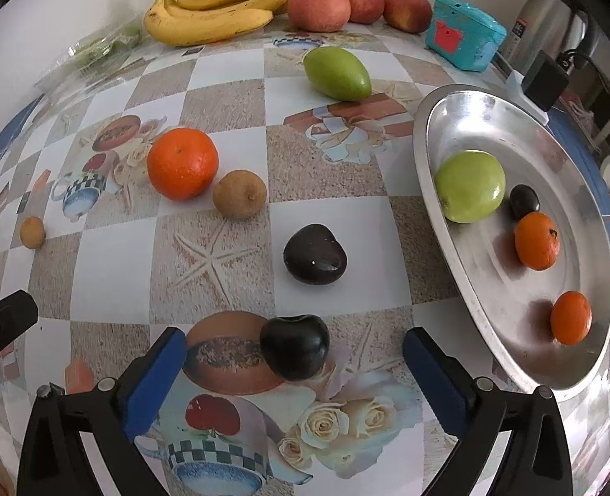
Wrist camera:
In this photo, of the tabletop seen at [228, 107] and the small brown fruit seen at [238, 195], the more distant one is the tabletop.
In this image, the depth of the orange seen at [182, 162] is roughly 111 millimeters.
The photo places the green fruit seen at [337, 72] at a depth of 145 millimeters.
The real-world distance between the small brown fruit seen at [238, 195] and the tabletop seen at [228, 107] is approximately 97 millimeters.
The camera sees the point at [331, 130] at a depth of 158 millimeters.
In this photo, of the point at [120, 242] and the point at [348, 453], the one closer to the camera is the point at [348, 453].
